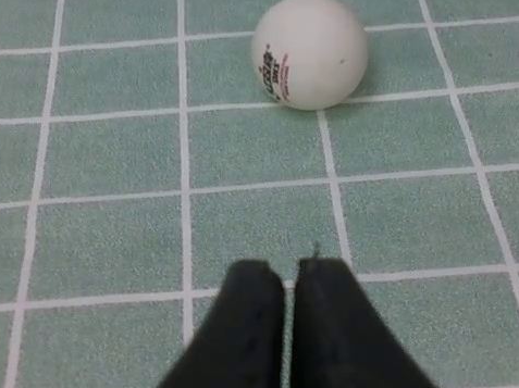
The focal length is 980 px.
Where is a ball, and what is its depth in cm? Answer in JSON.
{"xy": [308, 38], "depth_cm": 31.4}
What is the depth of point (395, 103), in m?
0.343
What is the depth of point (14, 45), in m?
0.365
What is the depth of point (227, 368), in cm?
8.8
